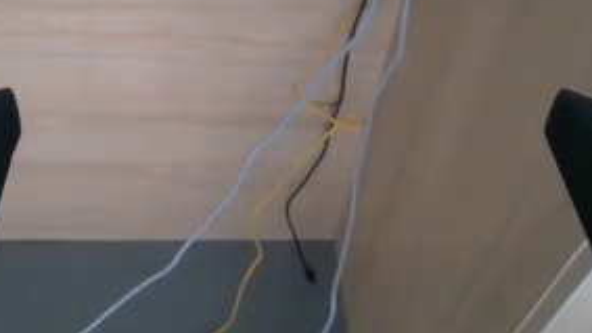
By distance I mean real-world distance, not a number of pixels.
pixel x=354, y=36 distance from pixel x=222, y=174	33 centimetres
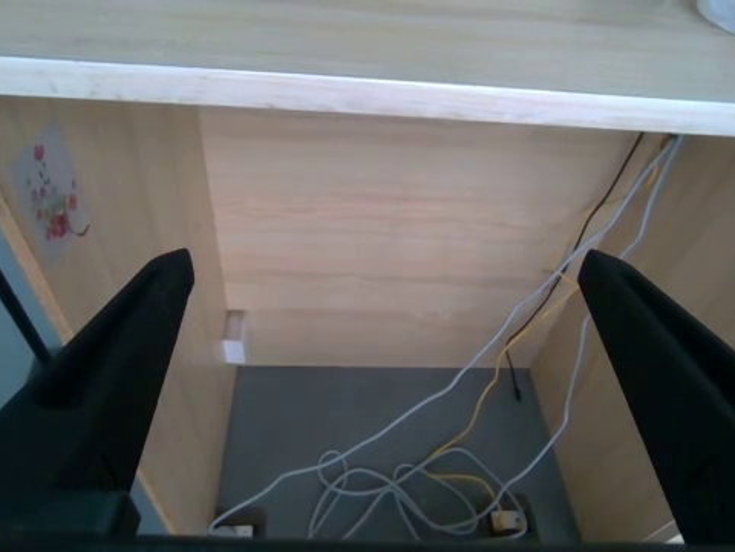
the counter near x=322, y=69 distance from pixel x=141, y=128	35 centimetres
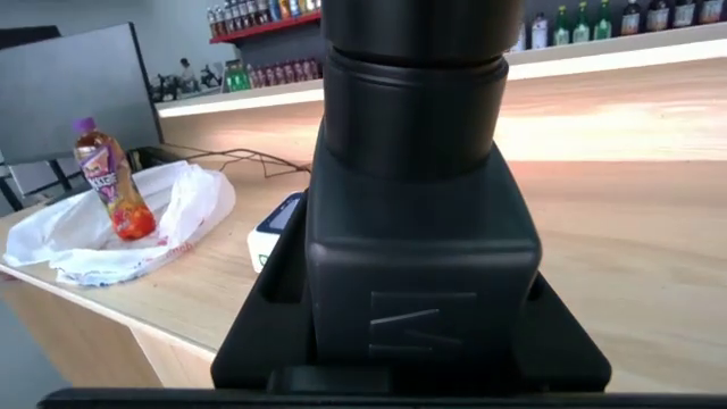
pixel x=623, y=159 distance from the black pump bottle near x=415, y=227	61 centimetres
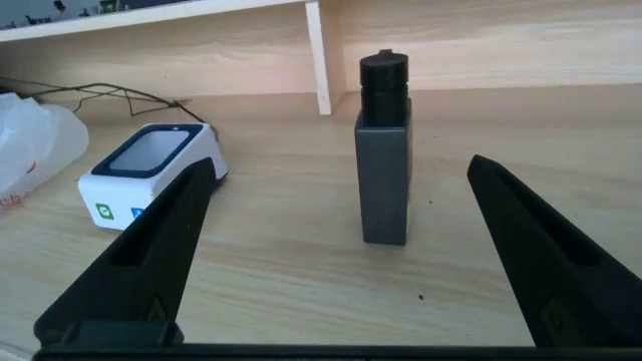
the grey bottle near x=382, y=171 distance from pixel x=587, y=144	25 centimetres
